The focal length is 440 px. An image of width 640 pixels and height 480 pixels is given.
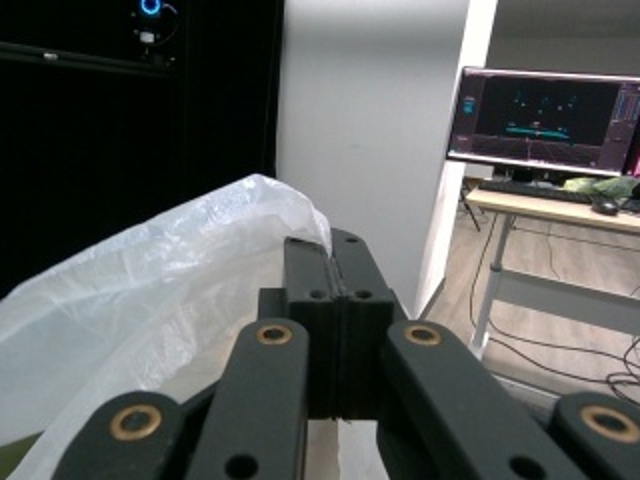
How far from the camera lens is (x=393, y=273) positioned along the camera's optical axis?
75.76 inches

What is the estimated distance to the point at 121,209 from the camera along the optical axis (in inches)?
59.33

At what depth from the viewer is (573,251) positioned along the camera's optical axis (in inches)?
140.23

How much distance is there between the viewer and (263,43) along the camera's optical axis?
1610 millimetres

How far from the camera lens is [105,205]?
1.439 metres

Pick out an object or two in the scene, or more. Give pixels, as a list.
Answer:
- film (131,309)

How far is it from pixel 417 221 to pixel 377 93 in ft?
1.772

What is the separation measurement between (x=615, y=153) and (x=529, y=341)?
916mm

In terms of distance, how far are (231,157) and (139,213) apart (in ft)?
1.379

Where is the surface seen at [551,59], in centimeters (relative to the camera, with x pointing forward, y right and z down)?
(542.1, 275.0, -216.9)

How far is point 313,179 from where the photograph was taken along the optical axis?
1.935 meters

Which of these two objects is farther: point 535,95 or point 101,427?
point 535,95

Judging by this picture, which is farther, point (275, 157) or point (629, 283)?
point (629, 283)

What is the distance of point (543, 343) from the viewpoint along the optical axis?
2.095m

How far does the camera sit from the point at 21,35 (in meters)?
1.017

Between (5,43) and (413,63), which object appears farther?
(413,63)

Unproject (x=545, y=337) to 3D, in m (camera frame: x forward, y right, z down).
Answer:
(2.156, 1.063, 0.461)

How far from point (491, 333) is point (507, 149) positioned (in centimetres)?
90.2
